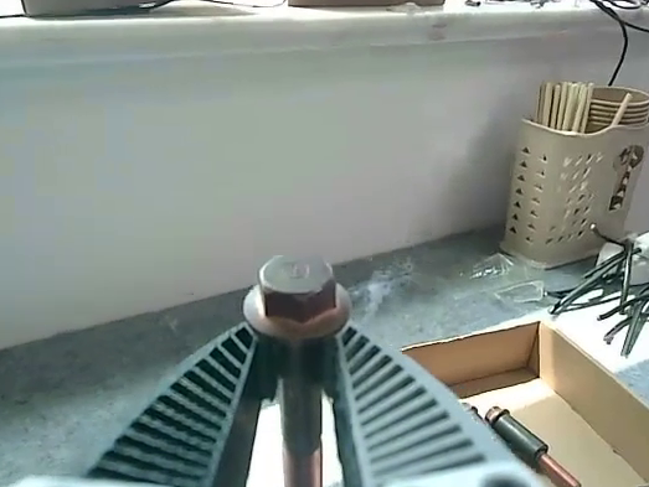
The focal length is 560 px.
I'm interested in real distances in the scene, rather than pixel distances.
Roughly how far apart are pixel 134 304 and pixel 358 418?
48.5cm

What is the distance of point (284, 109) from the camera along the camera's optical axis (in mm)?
529

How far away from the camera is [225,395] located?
0.332ft

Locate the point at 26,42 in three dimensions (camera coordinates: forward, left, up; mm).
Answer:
(378, 204, 138)

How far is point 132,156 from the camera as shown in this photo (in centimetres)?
47.9

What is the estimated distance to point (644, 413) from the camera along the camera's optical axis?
378 millimetres

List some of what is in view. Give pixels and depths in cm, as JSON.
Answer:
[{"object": "ledge", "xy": [355, 24], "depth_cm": 50.4}]

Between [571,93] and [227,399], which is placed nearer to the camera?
[227,399]

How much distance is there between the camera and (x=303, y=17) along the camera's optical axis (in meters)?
0.48

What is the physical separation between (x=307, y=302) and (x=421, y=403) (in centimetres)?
3.0

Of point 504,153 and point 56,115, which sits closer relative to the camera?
point 56,115

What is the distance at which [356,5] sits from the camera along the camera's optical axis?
56.5 centimetres

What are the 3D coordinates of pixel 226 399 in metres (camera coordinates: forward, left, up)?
(0.101, 0.018, -0.028)

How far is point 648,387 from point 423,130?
326mm

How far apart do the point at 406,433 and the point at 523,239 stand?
0.61 meters

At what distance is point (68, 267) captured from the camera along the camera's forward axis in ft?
1.62

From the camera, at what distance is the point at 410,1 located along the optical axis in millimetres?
587

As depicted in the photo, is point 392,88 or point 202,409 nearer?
point 202,409
